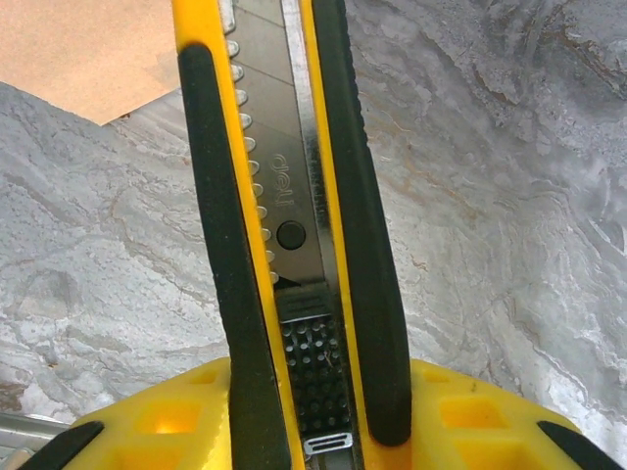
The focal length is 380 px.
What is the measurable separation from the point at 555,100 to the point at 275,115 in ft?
0.857

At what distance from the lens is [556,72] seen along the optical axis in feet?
0.843

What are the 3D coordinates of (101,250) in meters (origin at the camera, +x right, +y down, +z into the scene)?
(-0.123, 0.009, 0.219)

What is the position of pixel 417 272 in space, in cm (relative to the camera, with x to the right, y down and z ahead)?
(6.8, 2.4, 25.2)

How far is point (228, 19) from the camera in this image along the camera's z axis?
0.070 meters

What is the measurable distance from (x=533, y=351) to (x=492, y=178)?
12.7cm

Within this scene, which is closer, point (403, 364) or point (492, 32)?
point (403, 364)

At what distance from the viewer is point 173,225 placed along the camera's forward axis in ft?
0.738

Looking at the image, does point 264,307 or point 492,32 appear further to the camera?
point 492,32

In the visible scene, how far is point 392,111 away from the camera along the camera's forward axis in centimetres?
24.1

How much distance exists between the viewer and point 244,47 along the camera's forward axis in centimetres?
7.2

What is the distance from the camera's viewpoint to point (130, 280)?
223mm

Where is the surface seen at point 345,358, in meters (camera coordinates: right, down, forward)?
(0.006, 0.025, 0.078)

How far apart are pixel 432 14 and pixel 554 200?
150 mm

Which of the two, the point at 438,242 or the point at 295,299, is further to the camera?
the point at 438,242

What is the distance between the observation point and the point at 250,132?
74mm

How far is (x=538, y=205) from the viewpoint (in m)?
0.262

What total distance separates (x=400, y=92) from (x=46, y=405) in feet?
0.932

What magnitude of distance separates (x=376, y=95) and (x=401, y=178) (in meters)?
0.054

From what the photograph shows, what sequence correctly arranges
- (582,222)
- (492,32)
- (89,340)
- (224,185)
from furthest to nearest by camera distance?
1. (582,222)
2. (492,32)
3. (89,340)
4. (224,185)

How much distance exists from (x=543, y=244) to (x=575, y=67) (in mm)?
123

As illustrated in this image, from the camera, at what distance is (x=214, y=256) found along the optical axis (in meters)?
0.071

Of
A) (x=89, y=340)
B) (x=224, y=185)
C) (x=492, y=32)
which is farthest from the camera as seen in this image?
(x=492, y=32)
